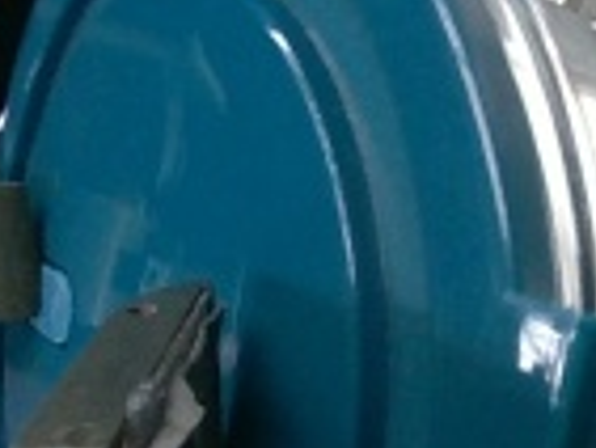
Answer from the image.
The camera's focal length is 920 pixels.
pixel 361,171 depth ... 3 inches
range offset pixel 2,357 behind pixel 593,310 ... 5 inches
distance from camera to pixel 40,361 ... 7 inches
pixel 357,141 camera distance ... 3 inches
